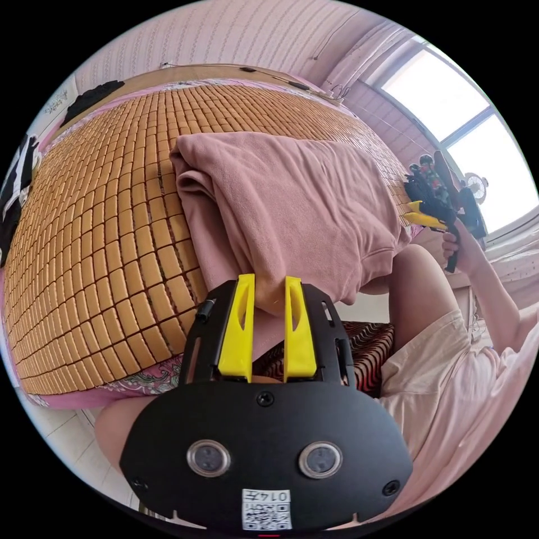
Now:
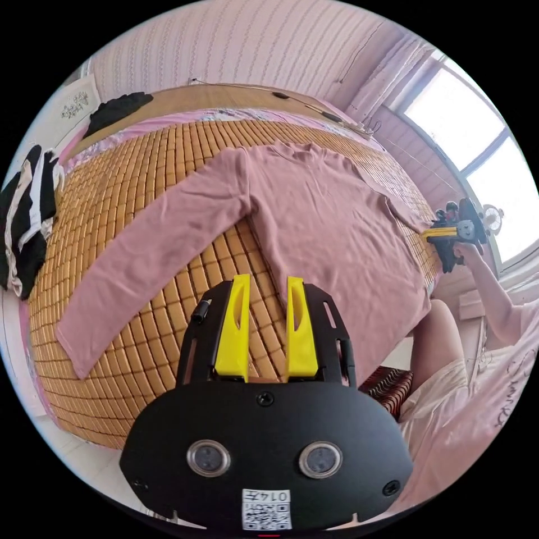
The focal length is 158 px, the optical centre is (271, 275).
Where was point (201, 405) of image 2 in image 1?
on the gripper
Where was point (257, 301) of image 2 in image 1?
[156, 197]
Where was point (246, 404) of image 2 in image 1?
on the gripper
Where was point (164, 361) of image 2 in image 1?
[69, 268]
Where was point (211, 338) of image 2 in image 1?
on the gripper
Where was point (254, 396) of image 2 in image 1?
on the gripper
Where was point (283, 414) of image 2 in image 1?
on the gripper
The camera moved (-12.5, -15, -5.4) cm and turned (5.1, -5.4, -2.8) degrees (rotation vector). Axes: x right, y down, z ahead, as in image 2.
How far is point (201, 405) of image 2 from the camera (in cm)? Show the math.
Match in image 1: it moves with the camera, so can't triangulate
Estimated depth ~ 4.2 cm
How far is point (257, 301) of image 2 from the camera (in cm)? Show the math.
Match in image 1: (156, 197)
Lens distortion: too large to triangulate
Estimated depth ~ 26.2 cm
